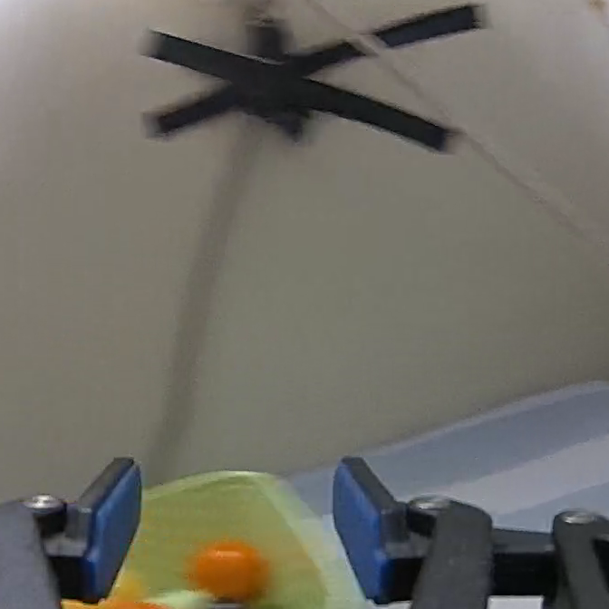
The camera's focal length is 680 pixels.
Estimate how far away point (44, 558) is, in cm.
8.0
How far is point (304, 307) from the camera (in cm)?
44.2
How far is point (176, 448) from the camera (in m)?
0.46
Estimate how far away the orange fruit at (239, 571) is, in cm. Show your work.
Real size ~ 3.5 cm
Edges: (190, 565), (268, 575)
Size in pixels = sqrt((268 - 190)**2 + (575 - 565)**2) = 79 px
Depth = focal length * real size / size in pixels = 680 * 3.5 / 79 = 30.1 cm
